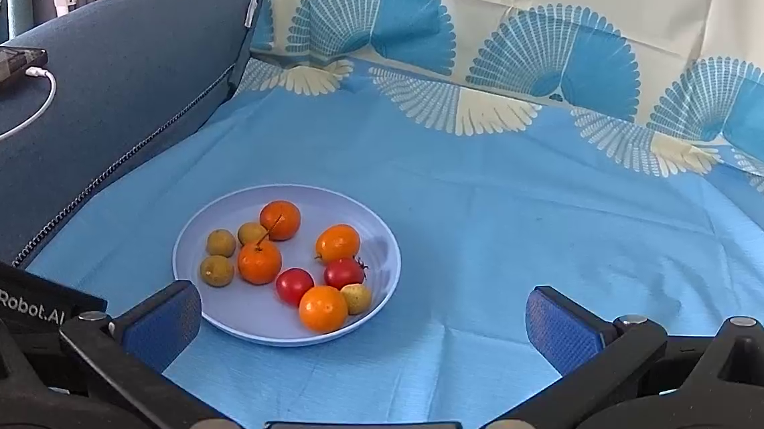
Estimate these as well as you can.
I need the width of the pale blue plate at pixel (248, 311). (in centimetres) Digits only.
19.2
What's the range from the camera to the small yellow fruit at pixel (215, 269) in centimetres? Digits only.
39.2
